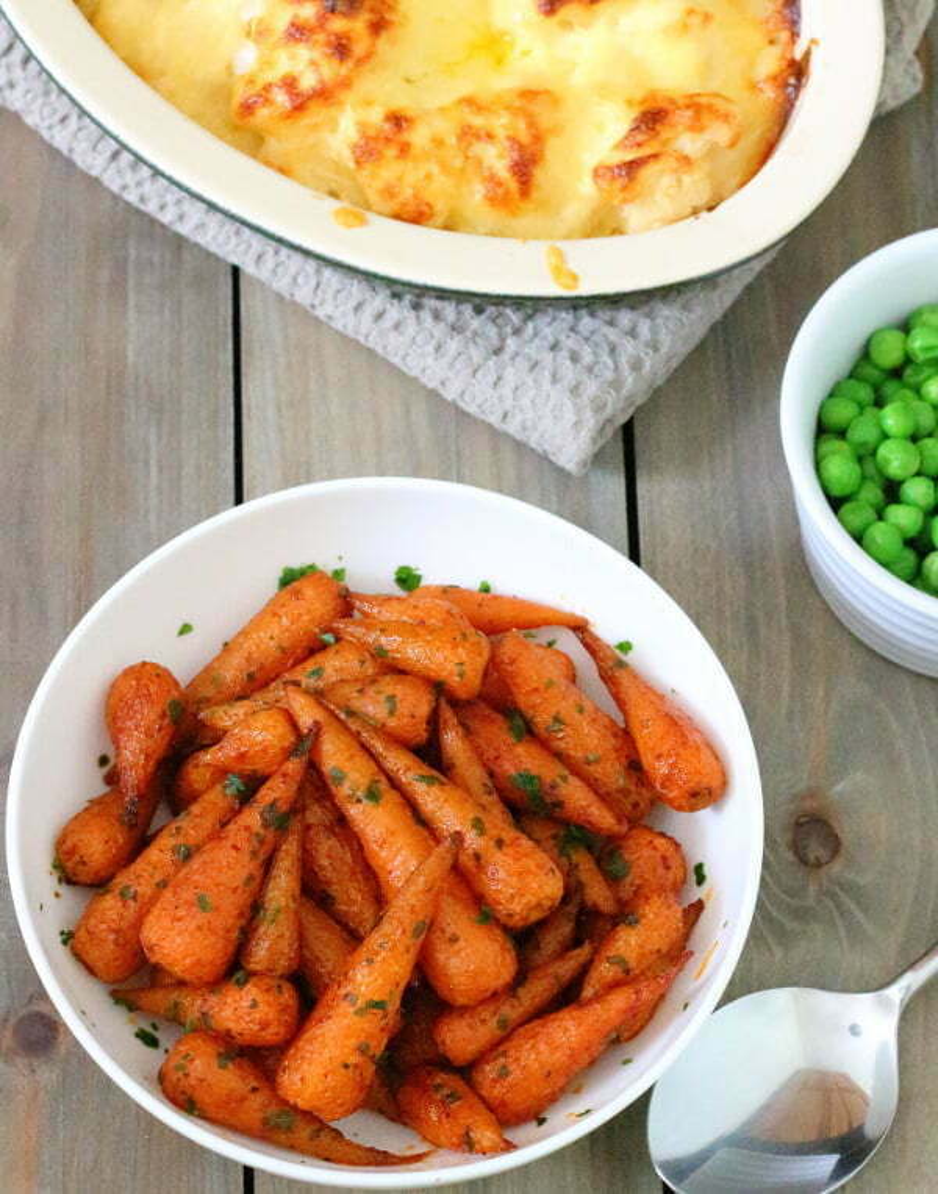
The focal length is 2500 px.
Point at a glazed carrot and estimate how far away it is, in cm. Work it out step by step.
Pixel: (397, 852)
Edge pixels: (294, 689), (491, 993)
Apparent size = √((491 − 294)² + (993 − 689)²) = 362 px
Real size ≈ 10.2 cm
Depth = focal length × real size ÷ apparent size = 2500 × 10.2 ÷ 362 = 70.4 cm
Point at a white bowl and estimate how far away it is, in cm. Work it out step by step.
Pixel: (369, 554)
Edge pixels: (32, 710), (757, 816)
Apparent size = √((757 − 32)² + (816 − 710)²) = 733 px
Real size ≈ 22.0 cm
Depth = focal length × real size ÷ apparent size = 2500 × 22.0 ÷ 733 = 75.0 cm
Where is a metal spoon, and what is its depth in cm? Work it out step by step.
Pixel: (784, 1091)
Edge pixels: (658, 1169), (937, 972)
Apparent size = √((937 − 658)² + (1169 − 972)²) = 342 px
Real size ≈ 10.3 cm
Depth = focal length × real size ÷ apparent size = 2500 × 10.3 ÷ 342 = 75.3 cm
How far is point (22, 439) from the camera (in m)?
0.84
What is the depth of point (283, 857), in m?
0.70
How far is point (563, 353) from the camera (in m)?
0.82
